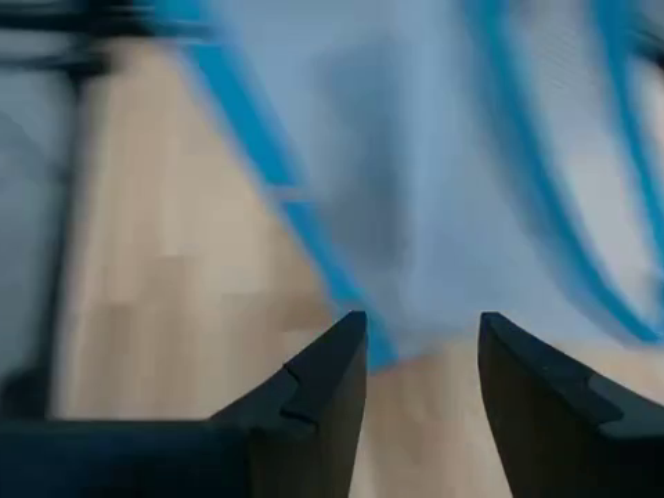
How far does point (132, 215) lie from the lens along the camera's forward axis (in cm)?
37.7

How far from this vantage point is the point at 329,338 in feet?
0.288

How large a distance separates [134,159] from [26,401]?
20.9cm

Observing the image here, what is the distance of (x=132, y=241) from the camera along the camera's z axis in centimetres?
36.5

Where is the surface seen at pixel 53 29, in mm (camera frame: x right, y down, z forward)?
(-273, -216, 471)

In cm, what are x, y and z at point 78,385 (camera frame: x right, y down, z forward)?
(-16.3, 8.8, 30.6)

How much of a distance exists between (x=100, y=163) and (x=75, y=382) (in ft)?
0.610

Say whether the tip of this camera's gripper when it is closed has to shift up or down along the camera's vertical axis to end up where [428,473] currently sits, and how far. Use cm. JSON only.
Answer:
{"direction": "down", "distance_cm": 13.4}

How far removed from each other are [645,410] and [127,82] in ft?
1.632

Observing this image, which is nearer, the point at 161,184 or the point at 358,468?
the point at 358,468

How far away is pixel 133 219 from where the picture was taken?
375 mm

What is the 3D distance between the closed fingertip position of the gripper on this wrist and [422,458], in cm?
23.6

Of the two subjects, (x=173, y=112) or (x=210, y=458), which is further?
(x=173, y=112)

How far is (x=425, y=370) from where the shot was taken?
0.336 meters

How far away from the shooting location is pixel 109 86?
1.468 ft

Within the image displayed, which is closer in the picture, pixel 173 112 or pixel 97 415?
pixel 97 415

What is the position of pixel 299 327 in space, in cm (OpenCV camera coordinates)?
(-2.4, 5.9, 34.3)

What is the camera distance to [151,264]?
356 mm

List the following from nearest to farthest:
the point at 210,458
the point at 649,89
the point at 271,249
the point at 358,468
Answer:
the point at 210,458 < the point at 358,468 < the point at 271,249 < the point at 649,89

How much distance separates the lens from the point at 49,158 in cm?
42.1

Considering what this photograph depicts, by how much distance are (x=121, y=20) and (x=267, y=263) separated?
0.309 m

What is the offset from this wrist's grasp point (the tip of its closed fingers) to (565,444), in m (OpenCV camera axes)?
(0.012, 0.009, -0.046)

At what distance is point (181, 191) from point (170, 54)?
17.9 centimetres

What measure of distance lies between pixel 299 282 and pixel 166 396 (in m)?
0.122

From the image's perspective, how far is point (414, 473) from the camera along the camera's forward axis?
0.977 feet

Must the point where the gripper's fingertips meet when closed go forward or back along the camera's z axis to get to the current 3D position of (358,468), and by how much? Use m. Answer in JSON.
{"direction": "forward", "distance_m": 0.189}

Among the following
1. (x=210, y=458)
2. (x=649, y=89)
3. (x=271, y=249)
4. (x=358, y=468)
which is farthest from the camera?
(x=649, y=89)
